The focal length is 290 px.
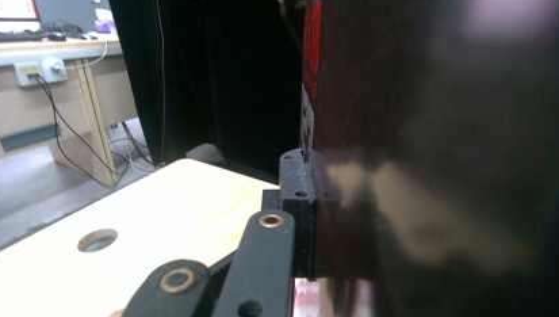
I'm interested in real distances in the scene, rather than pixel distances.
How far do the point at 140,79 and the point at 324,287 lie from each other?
1.472 metres

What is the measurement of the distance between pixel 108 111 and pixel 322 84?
1711 millimetres

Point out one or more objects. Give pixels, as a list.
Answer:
- dark cover [431, 163]

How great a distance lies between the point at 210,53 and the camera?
1.508 metres

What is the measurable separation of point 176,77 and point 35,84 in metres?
0.559

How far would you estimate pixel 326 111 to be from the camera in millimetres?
87

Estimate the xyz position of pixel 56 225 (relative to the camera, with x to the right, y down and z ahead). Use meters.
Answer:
(-0.325, 0.098, 0.425)

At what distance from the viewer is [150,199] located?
1.610 feet

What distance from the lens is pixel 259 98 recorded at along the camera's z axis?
1459 mm

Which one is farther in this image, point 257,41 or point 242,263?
point 257,41

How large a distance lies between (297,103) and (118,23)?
0.823 m

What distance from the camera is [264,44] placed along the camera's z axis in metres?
1.327

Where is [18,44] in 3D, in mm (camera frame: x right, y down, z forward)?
(-1059, -464, 1182)

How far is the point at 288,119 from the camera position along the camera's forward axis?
141.7cm

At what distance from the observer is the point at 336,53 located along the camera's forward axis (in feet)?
0.259

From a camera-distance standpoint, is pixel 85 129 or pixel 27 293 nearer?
pixel 27 293

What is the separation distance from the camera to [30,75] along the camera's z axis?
1173 mm

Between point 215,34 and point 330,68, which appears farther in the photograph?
point 215,34
